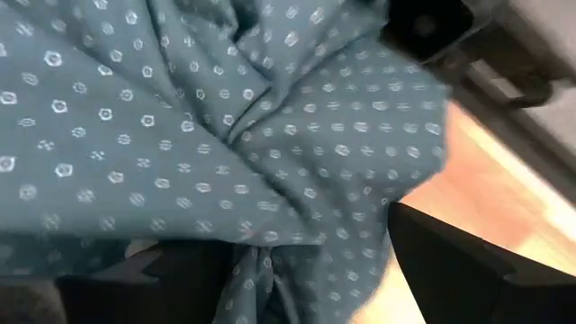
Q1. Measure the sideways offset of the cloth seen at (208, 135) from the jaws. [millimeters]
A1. left by 35

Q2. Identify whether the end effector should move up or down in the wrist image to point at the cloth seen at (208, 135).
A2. up

